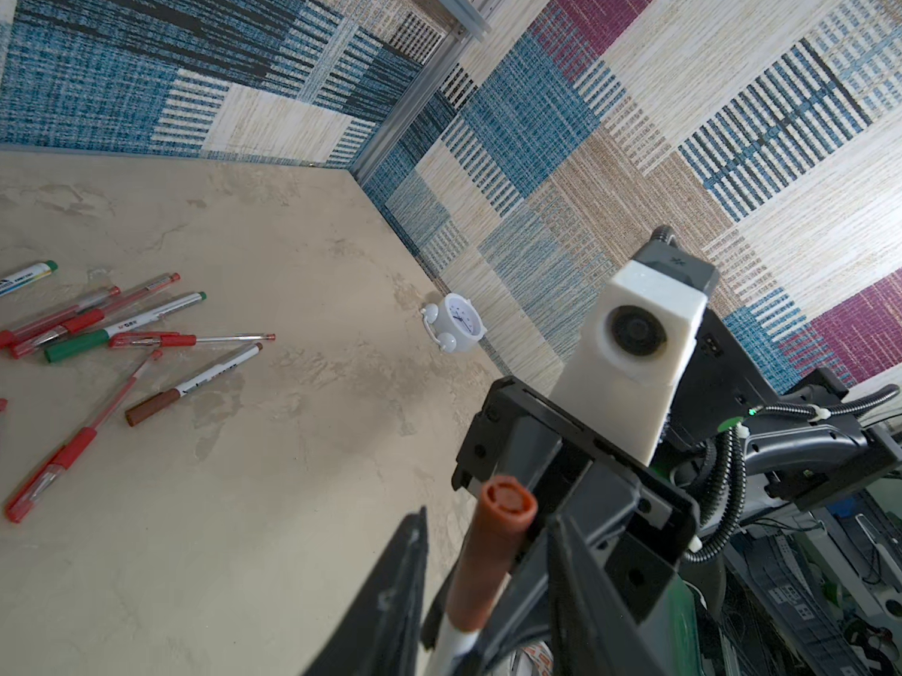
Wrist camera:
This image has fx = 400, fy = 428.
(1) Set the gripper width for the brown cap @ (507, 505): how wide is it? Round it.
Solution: About 0.01 metres.
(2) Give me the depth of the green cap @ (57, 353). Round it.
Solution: About 0.32 metres.
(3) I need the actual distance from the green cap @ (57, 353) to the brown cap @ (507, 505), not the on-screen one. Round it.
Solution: About 0.42 metres.
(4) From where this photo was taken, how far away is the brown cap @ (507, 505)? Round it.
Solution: About 0.08 metres.
